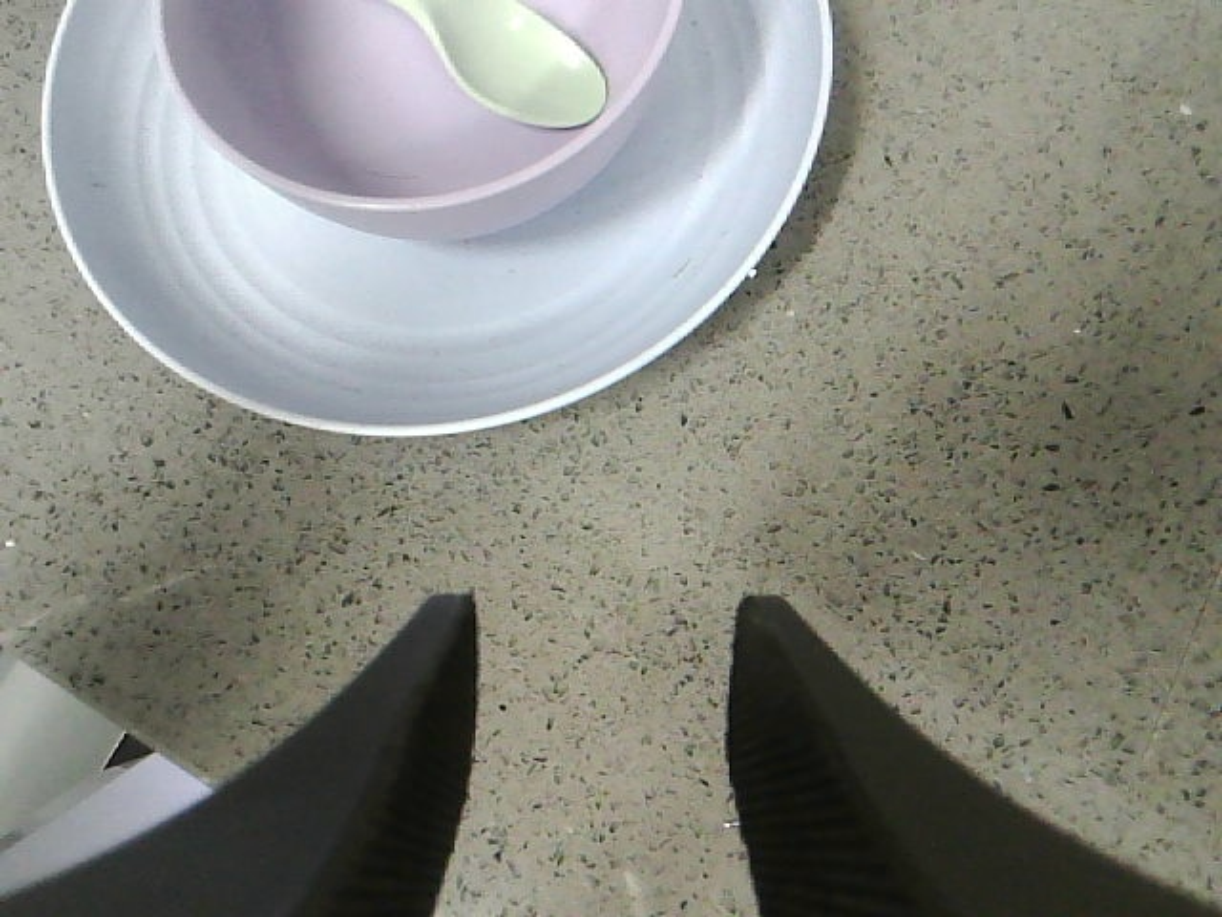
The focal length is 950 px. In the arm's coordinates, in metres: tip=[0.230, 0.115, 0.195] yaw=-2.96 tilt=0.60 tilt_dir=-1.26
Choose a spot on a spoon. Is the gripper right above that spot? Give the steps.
Spoon: pixel (506, 56)
Spot straight below the gripper: (643, 661)
Error right in the picture ≈ -0.042 m
Error up in the picture ≈ 0.170 m
Picture right, in the arm's axes = (cos(yaw), sin(yaw)) = (cos(-2.96), sin(-2.96)) = (-0.984, -0.181)
Picture up, in the arm's axes = (-sin(yaw), cos(yaw)) = (0.181, -0.984)
Move = error right · picture right + error up · picture up = -0.042 · (-0.984, -0.181) + 0.170 · (0.181, -0.984) = (0.072, -0.160) m
Goal = tip + move = (0.230, 0.115) + (0.072, -0.160) = (0.302, -0.045) m
Distance to move = √(0.072² + (-0.160)²) = 0.175 m
Lined up (within 0.02 m)? 0.175 ≥ 0.02, so no
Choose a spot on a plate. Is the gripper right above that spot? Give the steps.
Plate: pixel (329, 325)
Spot straight below the gripper: (643, 661)
Error right in the picture ≈ -0.088 m
Error up in the picture ≈ 0.089 m
Picture right, in the arm's axes = (cos(yaw), sin(yaw)) = (cos(-2.96), sin(-2.96)) = (-0.984, -0.181)
Picture up, in the arm's axes = (-sin(yaw), cos(yaw)) = (0.181, -0.984)
Move = error right · picture right + error up · picture up = -0.088 · (-0.984, -0.181) + 0.089 · (0.181, -0.984) = (0.103, -0.072) m
Goal = tip + move = (0.230, 0.115) + (0.103, -0.072) = (0.333, 0.043) m
Distance to move = √(0.103² + (-0.072)²) = 0.126 m
Lined up (within 0.02 m)? 0.126 ≥ 0.02, so no
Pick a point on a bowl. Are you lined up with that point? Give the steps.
Bowl: pixel (329, 96)
Spot straight below the gripper: (643, 661)
Error right in the picture ≈ -0.094 m
Error up in the picture ≈ 0.161 m
Picture right, in the arm's axes = (cos(yaw), sin(yaw)) = (cos(-2.96), sin(-2.96)) = (-0.984, -0.181)
Picture up, in the arm's axes = (-sin(yaw), cos(yaw)) = (0.181, -0.984)
Move = error right · picture right + error up · picture up = -0.094 · (-0.984, -0.181) + 0.161 · (0.181, -0.984) = (0.122, -0.141) m
Goal = tip + move = (0.230, 0.115) + (0.122, -0.141) = (0.352, -0.026) m
Distance to move = √(0.122² + (-0.141)²) = 0.186 m
Lined up (within 0.02 m)? 0.186 ≥ 0.02, so no
